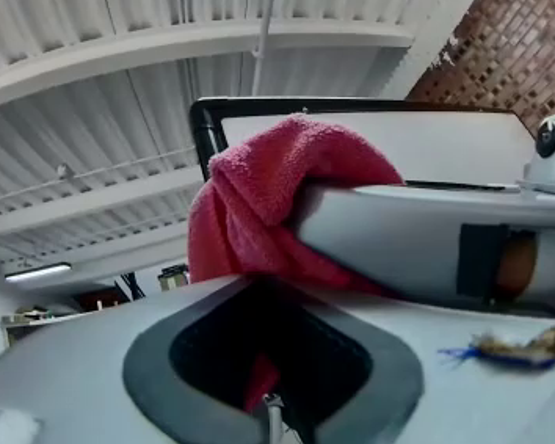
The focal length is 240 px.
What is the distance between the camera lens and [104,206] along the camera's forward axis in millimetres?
1961

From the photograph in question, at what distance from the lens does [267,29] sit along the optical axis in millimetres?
922

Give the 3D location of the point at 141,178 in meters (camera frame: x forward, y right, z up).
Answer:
(2.075, -1.300, 0.366)

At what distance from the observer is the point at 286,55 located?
4.264ft

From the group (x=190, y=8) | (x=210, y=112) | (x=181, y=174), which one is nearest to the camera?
(x=210, y=112)

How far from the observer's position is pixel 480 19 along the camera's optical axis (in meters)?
0.801

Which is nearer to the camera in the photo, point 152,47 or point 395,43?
point 152,47

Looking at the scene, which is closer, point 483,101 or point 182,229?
point 483,101

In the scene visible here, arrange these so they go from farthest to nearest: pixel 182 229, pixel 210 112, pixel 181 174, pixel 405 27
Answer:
pixel 182 229 → pixel 181 174 → pixel 405 27 → pixel 210 112

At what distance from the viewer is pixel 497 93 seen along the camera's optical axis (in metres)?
0.965

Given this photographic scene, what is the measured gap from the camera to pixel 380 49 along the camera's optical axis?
4.827 ft

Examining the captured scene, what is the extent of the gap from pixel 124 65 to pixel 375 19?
1675 mm

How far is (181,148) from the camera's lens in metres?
1.885

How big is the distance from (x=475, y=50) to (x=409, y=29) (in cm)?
57.3

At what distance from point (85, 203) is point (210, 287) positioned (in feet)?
8.321

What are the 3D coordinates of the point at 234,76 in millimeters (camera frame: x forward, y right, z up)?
(1350, -300, 951)

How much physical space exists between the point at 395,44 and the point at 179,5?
1.507m

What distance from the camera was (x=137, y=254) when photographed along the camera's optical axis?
3330mm

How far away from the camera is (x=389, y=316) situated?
7.9cm

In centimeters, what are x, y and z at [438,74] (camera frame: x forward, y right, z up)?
(125.5, 116.8, 98.9)

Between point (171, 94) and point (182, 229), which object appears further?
point (182, 229)

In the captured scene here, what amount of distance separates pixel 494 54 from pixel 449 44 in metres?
0.335

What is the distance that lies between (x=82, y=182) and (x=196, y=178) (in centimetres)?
106.8
